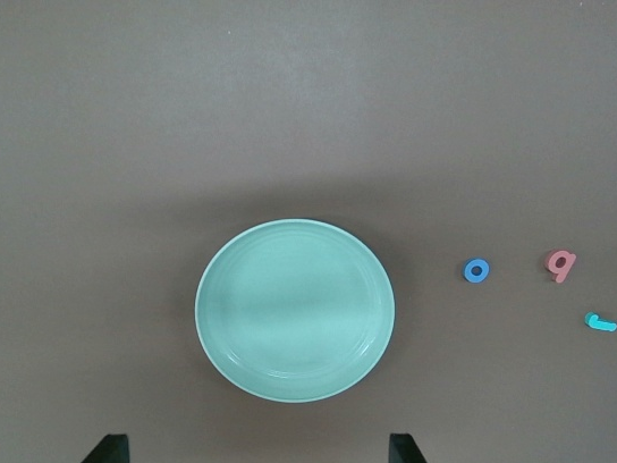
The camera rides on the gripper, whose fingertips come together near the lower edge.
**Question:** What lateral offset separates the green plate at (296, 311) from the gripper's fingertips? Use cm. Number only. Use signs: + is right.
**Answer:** 1.8

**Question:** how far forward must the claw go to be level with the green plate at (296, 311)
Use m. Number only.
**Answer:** 0.294

